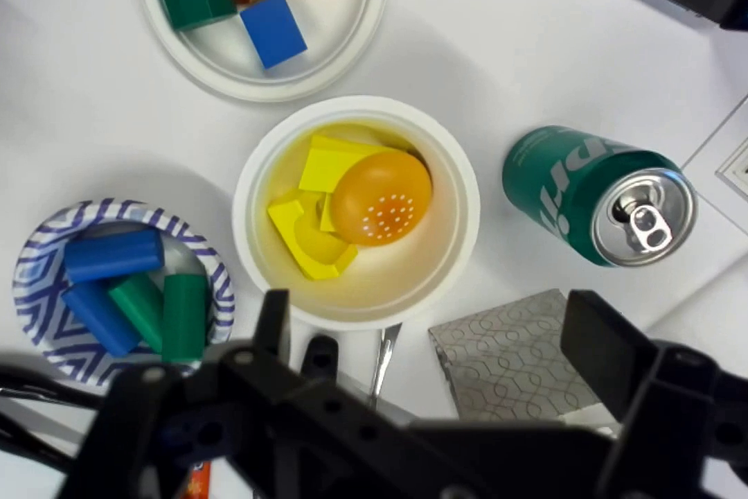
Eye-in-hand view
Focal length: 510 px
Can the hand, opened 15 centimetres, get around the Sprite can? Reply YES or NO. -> YES
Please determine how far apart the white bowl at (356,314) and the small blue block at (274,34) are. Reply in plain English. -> Straight line: 17.8 centimetres.
